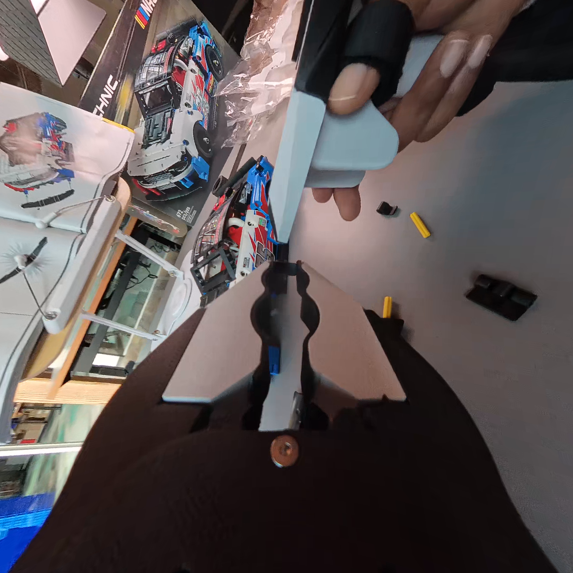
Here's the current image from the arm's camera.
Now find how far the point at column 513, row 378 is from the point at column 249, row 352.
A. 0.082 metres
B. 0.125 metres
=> B
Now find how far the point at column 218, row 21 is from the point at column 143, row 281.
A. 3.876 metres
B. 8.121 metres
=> A
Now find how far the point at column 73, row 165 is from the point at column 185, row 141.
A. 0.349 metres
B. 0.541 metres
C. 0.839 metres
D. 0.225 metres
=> D
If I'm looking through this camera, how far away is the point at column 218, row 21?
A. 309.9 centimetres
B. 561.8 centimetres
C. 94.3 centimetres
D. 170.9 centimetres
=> C
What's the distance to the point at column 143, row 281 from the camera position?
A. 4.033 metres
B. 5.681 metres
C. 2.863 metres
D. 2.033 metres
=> A
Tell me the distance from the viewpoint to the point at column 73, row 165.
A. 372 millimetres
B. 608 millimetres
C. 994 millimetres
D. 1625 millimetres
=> A
